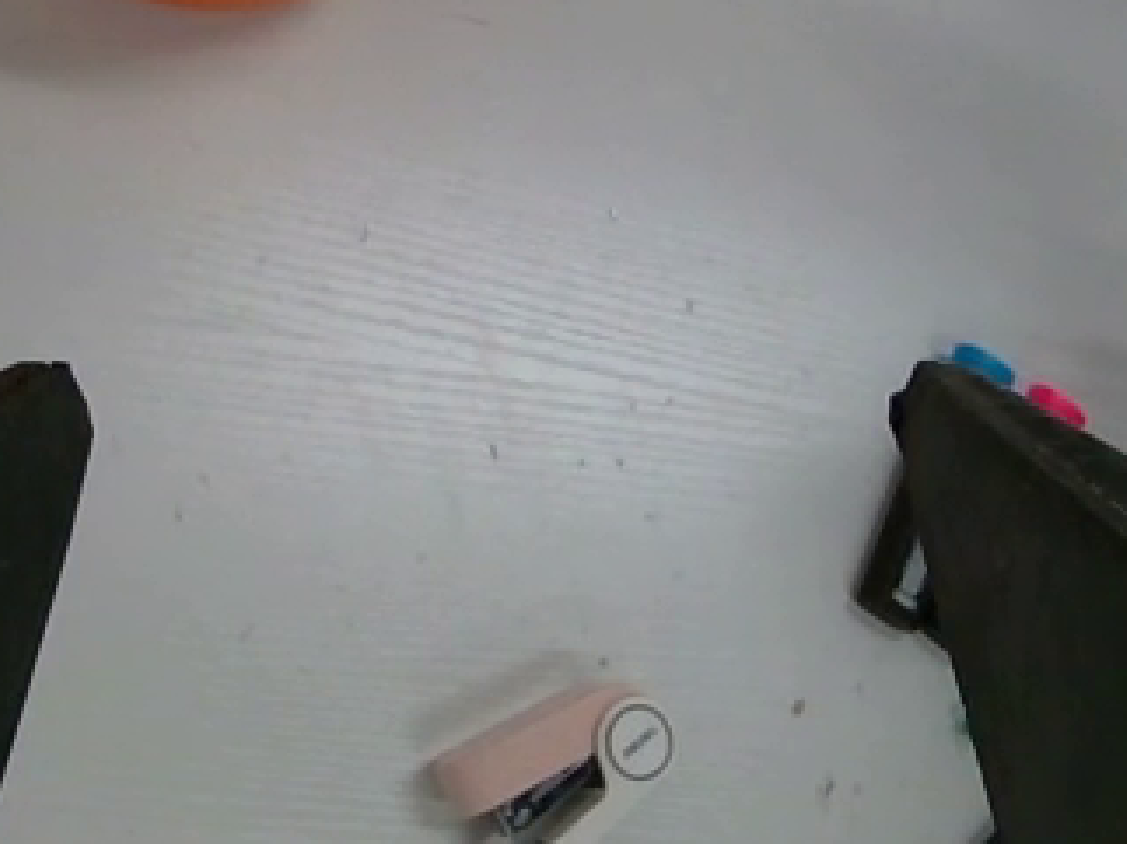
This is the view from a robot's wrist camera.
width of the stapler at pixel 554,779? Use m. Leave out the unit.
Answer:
0.039
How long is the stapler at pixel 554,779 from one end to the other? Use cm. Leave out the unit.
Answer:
5.9
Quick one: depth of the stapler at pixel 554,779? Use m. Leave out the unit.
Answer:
0.387
